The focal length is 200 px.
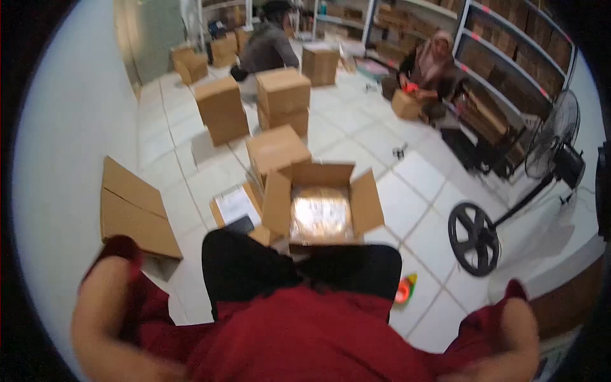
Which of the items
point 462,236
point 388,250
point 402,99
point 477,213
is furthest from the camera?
point 402,99

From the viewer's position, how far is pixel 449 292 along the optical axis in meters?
0.645

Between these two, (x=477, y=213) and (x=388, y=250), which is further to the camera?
(x=477, y=213)

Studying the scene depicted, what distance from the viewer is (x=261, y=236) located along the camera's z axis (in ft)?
2.393

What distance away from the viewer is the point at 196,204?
78.0cm

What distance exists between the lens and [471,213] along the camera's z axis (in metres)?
0.838

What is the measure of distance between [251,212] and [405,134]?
1.111 m

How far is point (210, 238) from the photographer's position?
0.620 meters

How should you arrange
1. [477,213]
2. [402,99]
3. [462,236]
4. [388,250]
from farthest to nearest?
[402,99], [477,213], [462,236], [388,250]

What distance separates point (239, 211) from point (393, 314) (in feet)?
2.489

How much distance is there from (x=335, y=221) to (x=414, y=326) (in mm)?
553

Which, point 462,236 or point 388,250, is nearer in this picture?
point 388,250

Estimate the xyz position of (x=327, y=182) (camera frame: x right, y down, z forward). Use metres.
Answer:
(0.115, -0.077, 1.547)

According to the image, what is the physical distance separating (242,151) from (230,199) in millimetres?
281

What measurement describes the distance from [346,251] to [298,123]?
0.677m

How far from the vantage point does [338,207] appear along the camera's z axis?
26.95 inches

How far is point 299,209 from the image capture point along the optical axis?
2.194ft

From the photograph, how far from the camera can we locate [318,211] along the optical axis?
2.186 ft

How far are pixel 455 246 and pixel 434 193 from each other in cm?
30.6

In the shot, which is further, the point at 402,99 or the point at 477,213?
the point at 402,99

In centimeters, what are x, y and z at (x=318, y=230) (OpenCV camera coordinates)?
(1.9, 12.5, 62.7)

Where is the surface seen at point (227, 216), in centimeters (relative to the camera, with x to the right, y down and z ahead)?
(-36.1, 10.5, 77.3)

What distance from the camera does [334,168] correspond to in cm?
157.7
